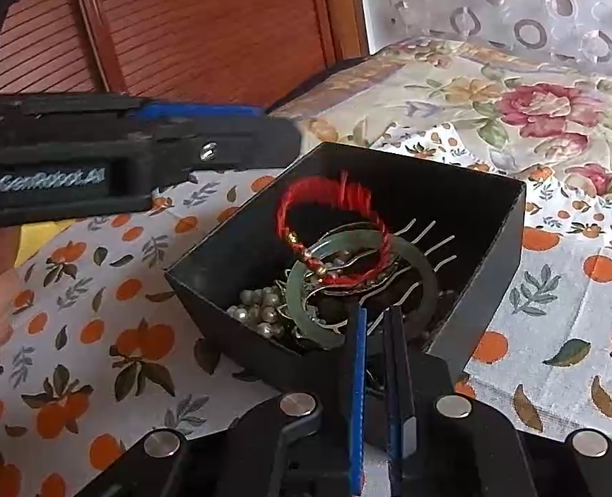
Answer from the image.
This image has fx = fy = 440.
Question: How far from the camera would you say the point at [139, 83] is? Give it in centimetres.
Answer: roughly 85.8 centimetres

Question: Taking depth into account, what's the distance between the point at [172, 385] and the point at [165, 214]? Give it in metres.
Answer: roughly 0.175 metres

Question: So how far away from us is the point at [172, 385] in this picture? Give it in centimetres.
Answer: roughly 21.9 centimetres

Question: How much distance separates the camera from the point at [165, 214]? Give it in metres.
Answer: roughly 0.355 metres

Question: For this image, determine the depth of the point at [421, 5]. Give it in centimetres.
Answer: roughly 185.3 centimetres

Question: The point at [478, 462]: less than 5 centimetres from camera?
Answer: no

